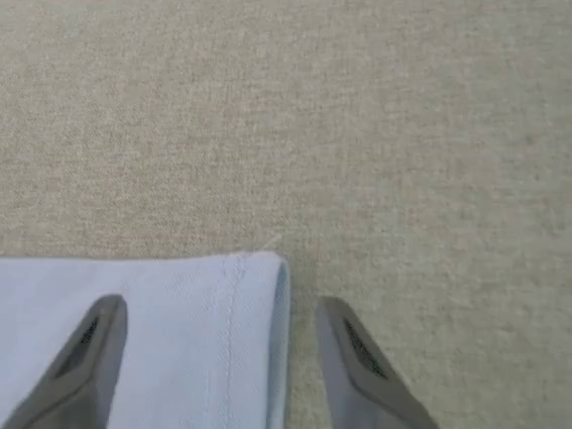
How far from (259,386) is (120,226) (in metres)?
0.085

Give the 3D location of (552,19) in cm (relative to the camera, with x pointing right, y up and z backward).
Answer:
(10.5, 7.7, -21.4)

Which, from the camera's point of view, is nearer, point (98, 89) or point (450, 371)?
point (450, 371)

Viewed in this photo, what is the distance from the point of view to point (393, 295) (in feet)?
0.550

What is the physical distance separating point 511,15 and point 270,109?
0.344 ft

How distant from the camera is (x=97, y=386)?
8.1cm

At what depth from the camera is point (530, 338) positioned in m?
0.157

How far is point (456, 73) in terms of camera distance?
0.207 m

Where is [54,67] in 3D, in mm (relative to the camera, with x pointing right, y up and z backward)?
(-118, 76, -247)

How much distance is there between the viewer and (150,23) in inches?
9.87

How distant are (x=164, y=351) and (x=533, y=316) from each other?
11.8 centimetres

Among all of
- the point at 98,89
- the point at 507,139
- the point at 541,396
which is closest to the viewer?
the point at 541,396

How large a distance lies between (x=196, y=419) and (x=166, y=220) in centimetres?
7.6

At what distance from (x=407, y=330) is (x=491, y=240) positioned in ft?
0.137

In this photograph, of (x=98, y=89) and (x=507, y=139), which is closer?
(x=507, y=139)

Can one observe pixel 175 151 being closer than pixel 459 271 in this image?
No

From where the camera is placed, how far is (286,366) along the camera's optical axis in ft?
0.526

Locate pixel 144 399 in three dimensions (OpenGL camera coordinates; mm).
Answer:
(-47, -62, -160)

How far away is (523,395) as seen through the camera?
5.91 inches

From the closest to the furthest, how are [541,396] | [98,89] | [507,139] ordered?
[541,396]
[507,139]
[98,89]

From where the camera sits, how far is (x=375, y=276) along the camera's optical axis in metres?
0.171

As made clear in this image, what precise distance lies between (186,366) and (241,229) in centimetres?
5.4

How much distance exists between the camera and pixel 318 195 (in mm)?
188
